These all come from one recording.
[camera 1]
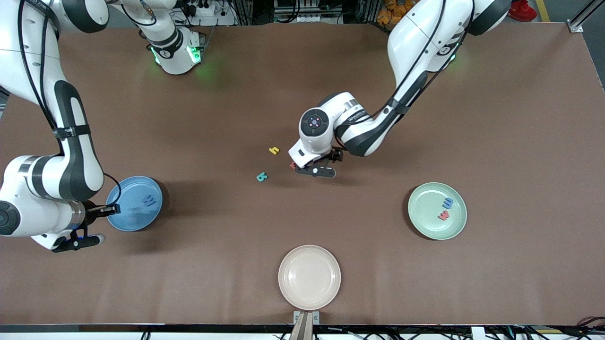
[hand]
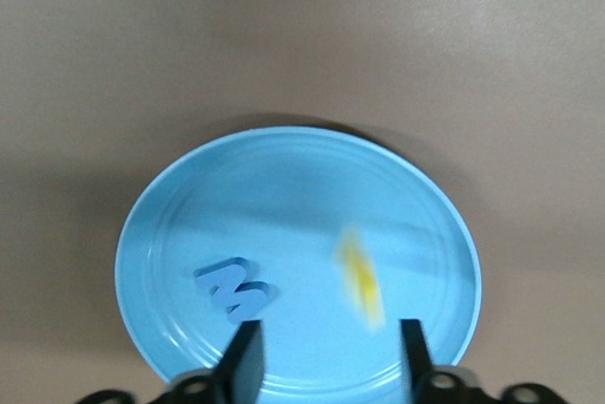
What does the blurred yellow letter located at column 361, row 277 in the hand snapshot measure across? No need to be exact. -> 0.02 m
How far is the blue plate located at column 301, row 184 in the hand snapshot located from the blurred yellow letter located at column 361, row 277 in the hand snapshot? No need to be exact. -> 0.07 m
